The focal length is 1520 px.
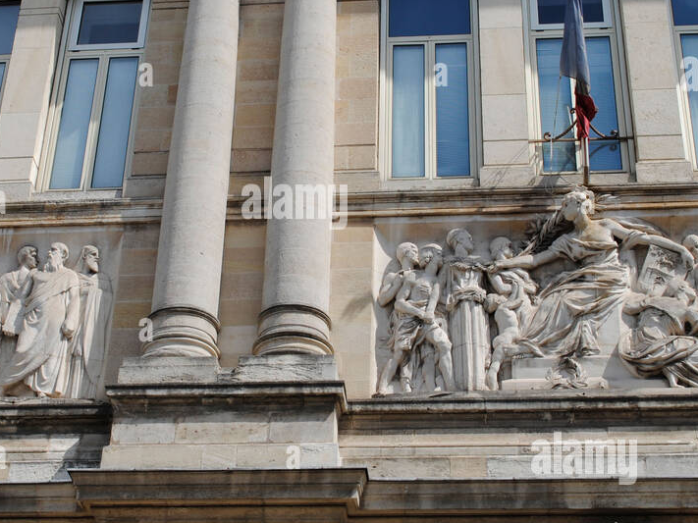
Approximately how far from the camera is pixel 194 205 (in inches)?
666

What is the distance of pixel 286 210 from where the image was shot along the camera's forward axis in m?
16.9

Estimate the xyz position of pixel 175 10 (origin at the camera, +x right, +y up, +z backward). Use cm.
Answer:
(-226, 327, -1961)

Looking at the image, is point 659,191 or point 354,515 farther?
point 659,191

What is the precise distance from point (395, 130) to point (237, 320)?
351 centimetres

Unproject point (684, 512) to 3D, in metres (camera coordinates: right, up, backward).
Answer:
(3.17, -2.38, -14.47)

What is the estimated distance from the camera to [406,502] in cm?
1467

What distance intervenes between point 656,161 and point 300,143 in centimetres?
412

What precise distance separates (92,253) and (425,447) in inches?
181

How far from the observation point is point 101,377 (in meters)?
16.4

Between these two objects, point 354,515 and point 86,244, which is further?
point 86,244

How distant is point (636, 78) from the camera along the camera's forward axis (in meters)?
18.5

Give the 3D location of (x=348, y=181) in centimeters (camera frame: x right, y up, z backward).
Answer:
(-1, 95, -1780)

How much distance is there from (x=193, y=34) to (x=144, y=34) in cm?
146

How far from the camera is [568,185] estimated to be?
17471mm

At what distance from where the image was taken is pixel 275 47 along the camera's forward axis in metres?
18.9

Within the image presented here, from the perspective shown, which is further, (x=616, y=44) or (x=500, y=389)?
(x=616, y=44)

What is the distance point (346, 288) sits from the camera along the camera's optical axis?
16.9 metres

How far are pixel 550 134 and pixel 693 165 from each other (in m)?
1.71

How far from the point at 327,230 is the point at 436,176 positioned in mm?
1944

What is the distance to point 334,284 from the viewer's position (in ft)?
55.4
